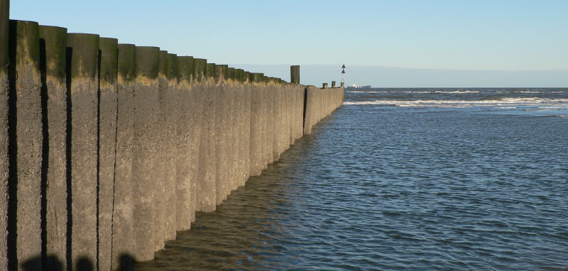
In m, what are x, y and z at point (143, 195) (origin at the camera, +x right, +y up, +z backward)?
(-1.31, -0.56, -5.73)

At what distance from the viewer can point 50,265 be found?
4422mm

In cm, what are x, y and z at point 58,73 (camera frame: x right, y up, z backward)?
(-158, 43, -431)

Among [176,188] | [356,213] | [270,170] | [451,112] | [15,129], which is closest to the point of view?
[15,129]

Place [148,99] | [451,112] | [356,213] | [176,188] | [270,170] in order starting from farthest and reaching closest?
[451,112]
[270,170]
[356,213]
[176,188]
[148,99]

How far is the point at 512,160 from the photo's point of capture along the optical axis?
49.4 ft

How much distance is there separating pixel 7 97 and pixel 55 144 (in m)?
0.57

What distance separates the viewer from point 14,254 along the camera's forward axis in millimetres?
4051

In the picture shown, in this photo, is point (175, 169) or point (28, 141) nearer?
point (28, 141)

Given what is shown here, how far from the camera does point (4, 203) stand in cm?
387

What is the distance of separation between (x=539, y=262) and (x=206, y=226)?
3.87 meters

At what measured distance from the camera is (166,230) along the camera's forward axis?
649 cm

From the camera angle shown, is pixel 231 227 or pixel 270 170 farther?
pixel 270 170

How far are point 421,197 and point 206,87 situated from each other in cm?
427

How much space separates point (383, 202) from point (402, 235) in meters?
2.05

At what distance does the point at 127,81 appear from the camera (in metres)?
5.35

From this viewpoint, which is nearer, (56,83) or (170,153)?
(56,83)

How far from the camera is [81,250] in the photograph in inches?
189

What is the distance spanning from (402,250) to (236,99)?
3.73m

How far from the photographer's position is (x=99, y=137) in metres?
4.95

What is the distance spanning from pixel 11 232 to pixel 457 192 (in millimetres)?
8062

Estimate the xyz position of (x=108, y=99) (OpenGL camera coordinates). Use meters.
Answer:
(-1.43, 0.29, -5.00)

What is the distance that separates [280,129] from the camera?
14625mm
